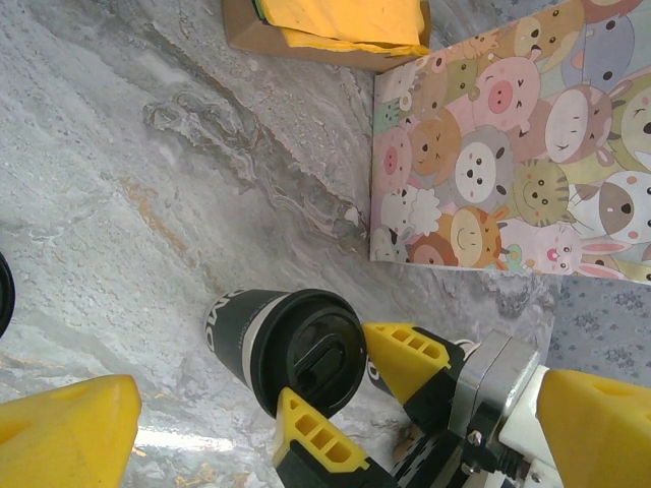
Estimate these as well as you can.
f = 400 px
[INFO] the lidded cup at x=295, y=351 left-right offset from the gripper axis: left: 2.4 cm
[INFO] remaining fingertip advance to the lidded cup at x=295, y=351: 12.0 cm
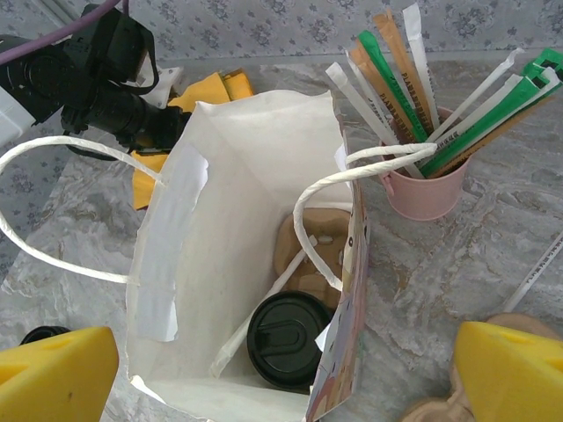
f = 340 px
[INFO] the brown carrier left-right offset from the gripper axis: right: 6.3 cm
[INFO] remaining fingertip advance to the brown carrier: 32.8 cm
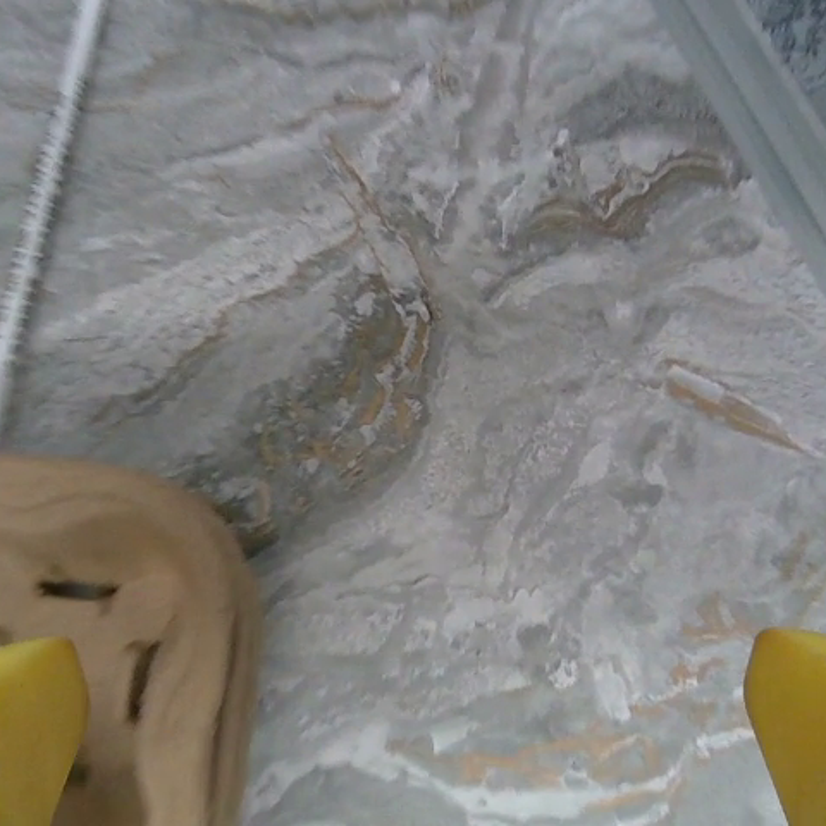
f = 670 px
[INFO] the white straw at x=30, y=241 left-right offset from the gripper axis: left: 12.7 cm
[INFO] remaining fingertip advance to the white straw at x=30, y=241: 15.6 cm
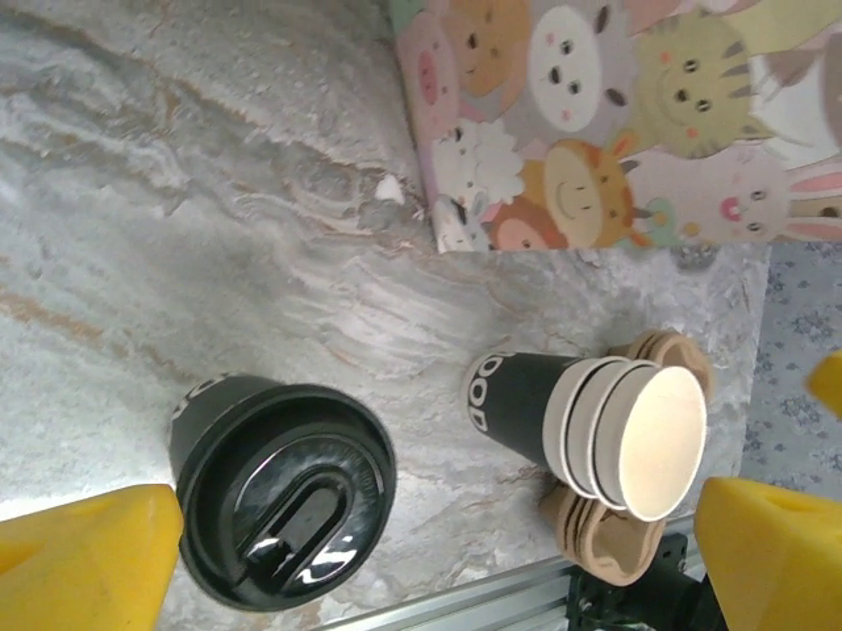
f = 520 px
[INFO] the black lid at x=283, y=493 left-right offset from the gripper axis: left: 5.4 cm
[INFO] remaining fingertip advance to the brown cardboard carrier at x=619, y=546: 24.2 cm
